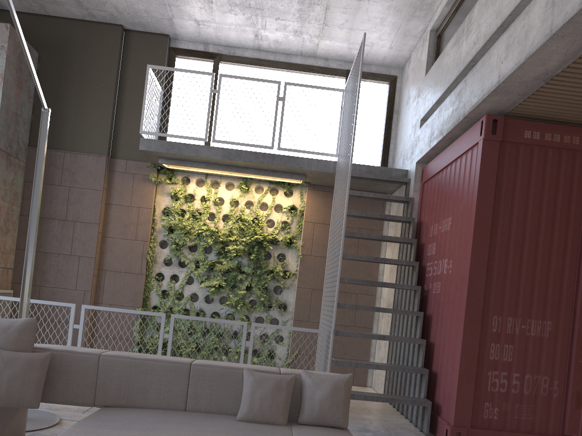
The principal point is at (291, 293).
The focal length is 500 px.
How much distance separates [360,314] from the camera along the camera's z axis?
24.9ft

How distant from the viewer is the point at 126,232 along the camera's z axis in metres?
7.52

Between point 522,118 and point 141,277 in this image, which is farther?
point 141,277

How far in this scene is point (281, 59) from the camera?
7778mm

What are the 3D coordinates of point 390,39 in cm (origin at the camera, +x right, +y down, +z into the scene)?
(140, -359, 705)

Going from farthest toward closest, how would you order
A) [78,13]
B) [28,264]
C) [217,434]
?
[78,13] → [28,264] → [217,434]

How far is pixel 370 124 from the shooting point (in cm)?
785

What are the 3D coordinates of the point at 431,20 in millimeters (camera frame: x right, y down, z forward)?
(1824, -3556, 6489)

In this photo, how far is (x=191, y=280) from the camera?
787 cm

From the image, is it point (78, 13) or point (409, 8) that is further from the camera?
point (78, 13)

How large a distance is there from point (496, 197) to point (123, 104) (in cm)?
568

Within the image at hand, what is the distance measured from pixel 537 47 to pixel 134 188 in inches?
226

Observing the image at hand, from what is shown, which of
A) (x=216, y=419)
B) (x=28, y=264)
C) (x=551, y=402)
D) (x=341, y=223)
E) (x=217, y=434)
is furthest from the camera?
(x=341, y=223)

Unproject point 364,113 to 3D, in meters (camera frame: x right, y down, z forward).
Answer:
(1.16, -2.83, 7.85)

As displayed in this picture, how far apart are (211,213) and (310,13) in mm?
3127

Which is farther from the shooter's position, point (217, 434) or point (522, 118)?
point (522, 118)

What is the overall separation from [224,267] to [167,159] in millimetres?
1752

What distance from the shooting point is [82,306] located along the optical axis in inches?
214

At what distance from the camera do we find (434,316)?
5445 mm

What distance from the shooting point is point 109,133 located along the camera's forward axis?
292 inches

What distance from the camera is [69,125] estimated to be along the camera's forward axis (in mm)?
7392

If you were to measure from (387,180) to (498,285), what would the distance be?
2716 mm

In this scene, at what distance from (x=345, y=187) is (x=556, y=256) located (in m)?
2.26
